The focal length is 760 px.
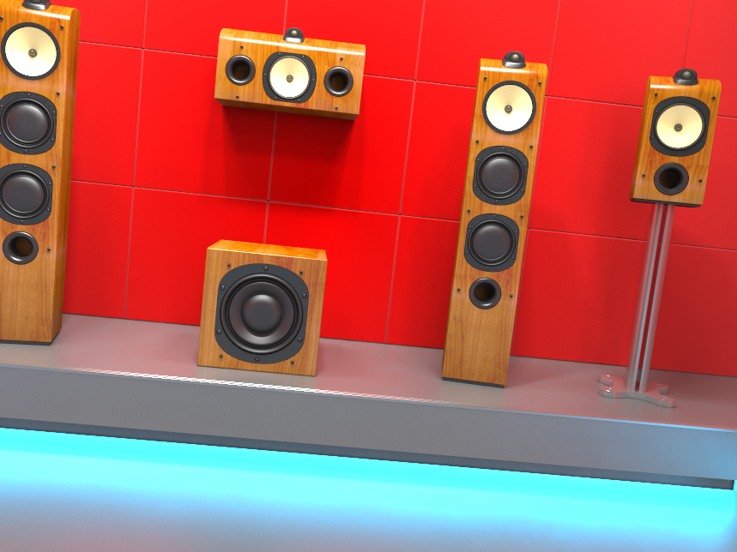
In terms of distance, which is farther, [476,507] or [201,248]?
[201,248]

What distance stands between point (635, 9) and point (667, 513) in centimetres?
180

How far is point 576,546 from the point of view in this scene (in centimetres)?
192

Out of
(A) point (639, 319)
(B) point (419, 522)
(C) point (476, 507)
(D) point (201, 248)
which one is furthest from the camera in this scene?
(D) point (201, 248)

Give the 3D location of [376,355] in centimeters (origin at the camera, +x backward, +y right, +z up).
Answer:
(-272, 3, -28)

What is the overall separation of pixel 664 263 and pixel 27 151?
6.84 feet

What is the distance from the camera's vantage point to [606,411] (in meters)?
2.30

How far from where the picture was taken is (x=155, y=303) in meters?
2.86

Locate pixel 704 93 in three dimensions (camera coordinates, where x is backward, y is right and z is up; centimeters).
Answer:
(-234, 102, 56)

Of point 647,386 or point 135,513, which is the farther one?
point 647,386

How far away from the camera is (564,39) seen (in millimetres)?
2856

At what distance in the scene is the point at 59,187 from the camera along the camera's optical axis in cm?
227

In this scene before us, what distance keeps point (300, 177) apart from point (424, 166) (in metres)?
0.47

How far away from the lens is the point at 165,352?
240 centimetres

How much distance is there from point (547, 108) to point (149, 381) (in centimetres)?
176

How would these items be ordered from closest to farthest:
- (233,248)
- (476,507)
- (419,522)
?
(419,522), (476,507), (233,248)

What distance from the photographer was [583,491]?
2.30m

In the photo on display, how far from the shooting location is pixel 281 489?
6.73ft

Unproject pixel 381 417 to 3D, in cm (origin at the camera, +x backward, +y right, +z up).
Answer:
(-216, 4, -40)

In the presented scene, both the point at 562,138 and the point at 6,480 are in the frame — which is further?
the point at 562,138

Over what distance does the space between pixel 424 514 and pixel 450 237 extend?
1.21 m

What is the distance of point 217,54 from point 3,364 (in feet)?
4.42

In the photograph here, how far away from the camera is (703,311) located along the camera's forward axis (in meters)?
3.02
